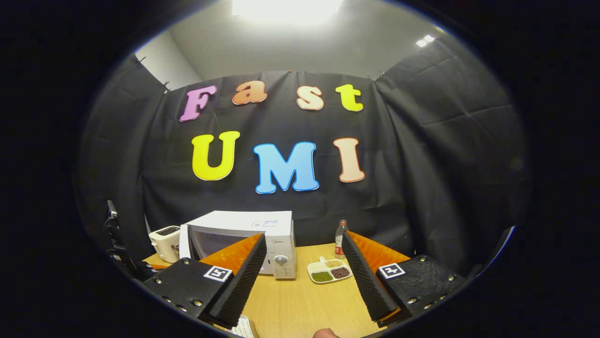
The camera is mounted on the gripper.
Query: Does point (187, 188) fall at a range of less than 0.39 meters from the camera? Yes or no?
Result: no
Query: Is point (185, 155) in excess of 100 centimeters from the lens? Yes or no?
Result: no
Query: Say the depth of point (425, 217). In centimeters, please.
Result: 59.0 centimeters
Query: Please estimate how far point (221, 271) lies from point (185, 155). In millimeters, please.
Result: 920 millimeters
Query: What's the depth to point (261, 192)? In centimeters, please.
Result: 74.9 centimeters
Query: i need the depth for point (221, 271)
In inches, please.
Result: 2.4 inches
